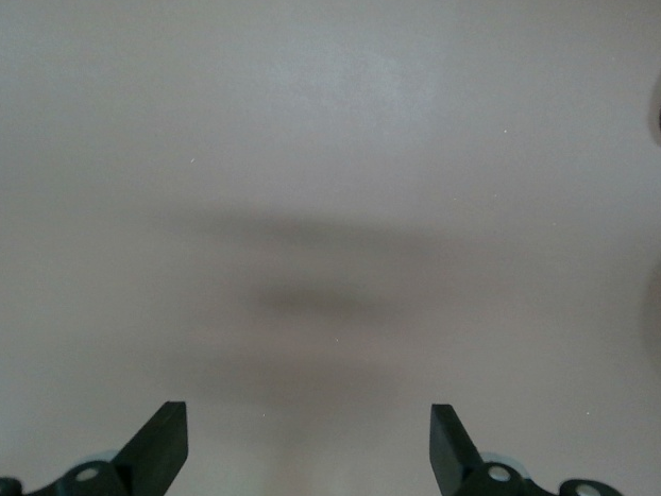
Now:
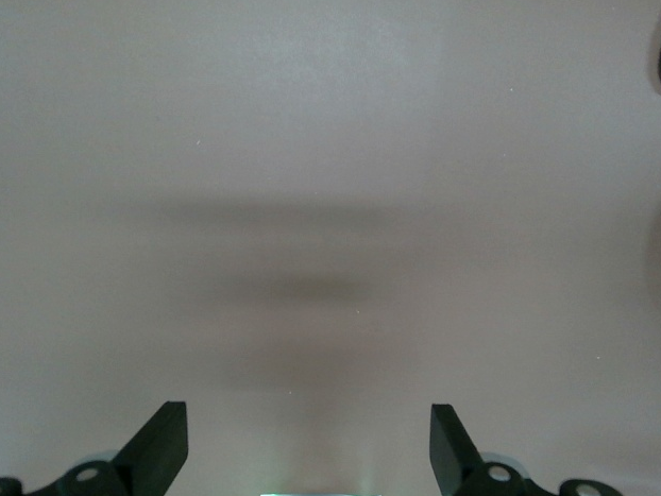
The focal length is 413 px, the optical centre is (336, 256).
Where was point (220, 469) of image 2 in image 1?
[189, 485]
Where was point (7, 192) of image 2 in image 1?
[12, 194]
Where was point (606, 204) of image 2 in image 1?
[601, 253]
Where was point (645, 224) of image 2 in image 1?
[643, 278]
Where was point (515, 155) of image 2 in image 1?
[507, 196]
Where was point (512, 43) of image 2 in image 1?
[508, 85]
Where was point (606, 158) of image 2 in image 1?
[602, 207]
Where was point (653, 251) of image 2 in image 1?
[650, 306]
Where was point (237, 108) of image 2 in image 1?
[232, 131]
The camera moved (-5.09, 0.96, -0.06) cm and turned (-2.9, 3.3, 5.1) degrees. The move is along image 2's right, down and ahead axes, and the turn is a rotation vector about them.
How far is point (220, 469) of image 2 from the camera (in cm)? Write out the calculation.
In image 1: (189, 485)
Lens distortion: small
Without the rotation = (189, 485) rotated by (2.9, -3.3, -5.1) degrees = (186, 476)
Parallax in x = 186 - 220 = -34 px
Pixels from centre = 186 - 336 = -150 px
Depth = (focal length * move right - pixels from centre * move ahead) / parallax = (413 * (-5.09) - (-150) * (-0.06)) / (-34) = (-2102.17 - 9) / (-34) = -2111.17 / (-34) = 62.1 cm
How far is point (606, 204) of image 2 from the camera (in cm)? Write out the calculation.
In image 1: (601, 253)
Lens distortion: small
Without the rotation = (601, 253) rotated by (2.9, -3.3, -5.1) degrees = (567, 211)
Parallax in x = 567 - 606 = -39 px
Pixels from centre = 567 - 336 = 231 px
Depth = (focal length * move right - pixels from centre * move ahead) / parallax = (413 * (-5.09) - 231 * (-0.06)) / (-39) = (-2102.17 - (-13.86)) / (-39) = -2088.31 / (-39) = 53.5 cm
